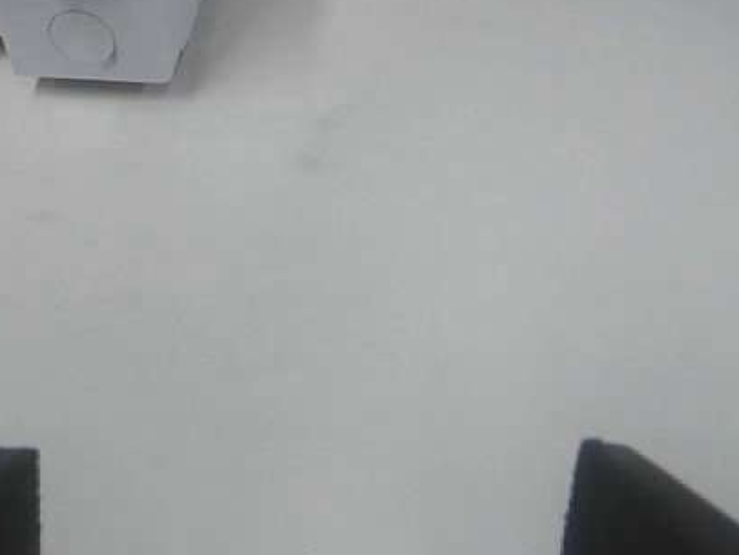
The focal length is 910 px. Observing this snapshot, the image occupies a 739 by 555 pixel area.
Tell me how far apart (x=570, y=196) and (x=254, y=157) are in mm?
171

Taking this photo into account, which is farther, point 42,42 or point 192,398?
point 42,42

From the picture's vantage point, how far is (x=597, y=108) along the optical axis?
534 mm

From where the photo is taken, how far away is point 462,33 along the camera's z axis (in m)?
0.574

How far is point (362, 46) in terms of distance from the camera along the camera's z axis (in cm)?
56.3

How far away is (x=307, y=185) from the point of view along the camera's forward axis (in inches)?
19.16

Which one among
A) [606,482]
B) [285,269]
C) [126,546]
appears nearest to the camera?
[606,482]

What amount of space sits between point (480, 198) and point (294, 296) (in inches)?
4.62

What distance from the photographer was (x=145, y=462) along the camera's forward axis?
0.381 m

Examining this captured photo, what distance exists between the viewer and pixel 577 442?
1.304 feet

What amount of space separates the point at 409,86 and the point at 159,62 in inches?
5.76

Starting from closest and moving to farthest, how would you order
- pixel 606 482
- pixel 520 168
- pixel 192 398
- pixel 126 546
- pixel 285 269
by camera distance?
pixel 606 482 < pixel 126 546 < pixel 192 398 < pixel 285 269 < pixel 520 168

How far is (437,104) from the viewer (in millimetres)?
532

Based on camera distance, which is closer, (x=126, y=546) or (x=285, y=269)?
(x=126, y=546)

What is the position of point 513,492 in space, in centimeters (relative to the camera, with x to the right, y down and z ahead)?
(5.9, 8.8, 38.1)

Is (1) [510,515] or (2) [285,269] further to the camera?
(2) [285,269]

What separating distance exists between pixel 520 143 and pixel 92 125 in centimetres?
24.3

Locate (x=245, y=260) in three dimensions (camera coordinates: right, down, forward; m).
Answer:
(-0.062, -0.009, 0.453)

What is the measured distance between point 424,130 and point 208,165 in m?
0.123

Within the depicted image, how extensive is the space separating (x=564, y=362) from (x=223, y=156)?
21.3cm

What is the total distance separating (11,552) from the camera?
10.5cm

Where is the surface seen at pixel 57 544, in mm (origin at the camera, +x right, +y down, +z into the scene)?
(-125, 107, 358)

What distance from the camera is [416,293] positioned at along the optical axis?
444mm
